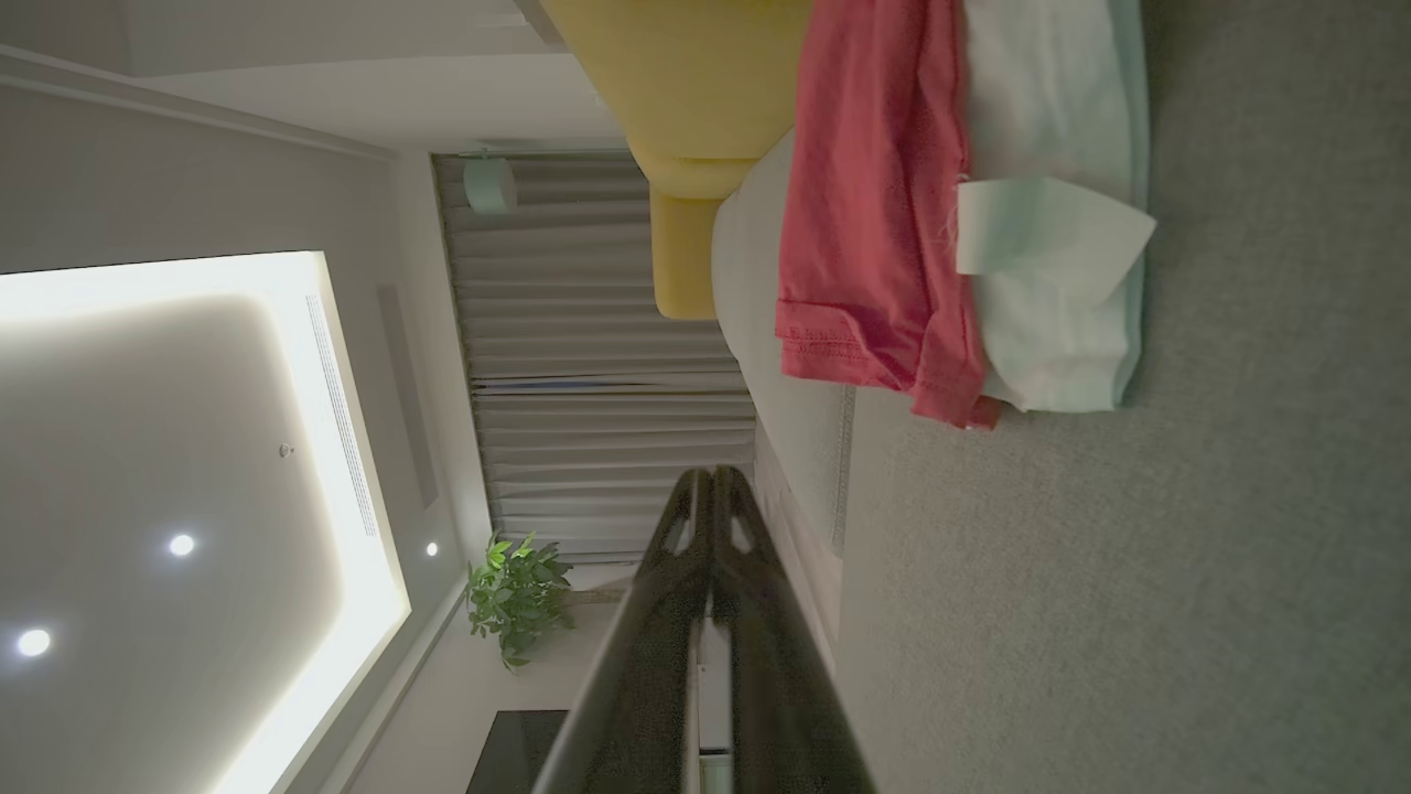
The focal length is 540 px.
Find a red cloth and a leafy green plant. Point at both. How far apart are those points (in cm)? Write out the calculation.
Red cloth: at (874, 312), depth ≈ 21.3 cm
Leafy green plant: at (516, 586), depth ≈ 335.8 cm
Offset in the image plane ≈ 156.7 cm
Depth offset = 335.8 - 21.3 = 314.5 cm
Straight-line distance = √(offset in the image plane² + depth offset²) = √(156.7² + 314.5²) = 351.4 cm
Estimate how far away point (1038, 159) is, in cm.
14.9
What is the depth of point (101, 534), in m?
1.780
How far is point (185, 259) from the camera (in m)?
1.977
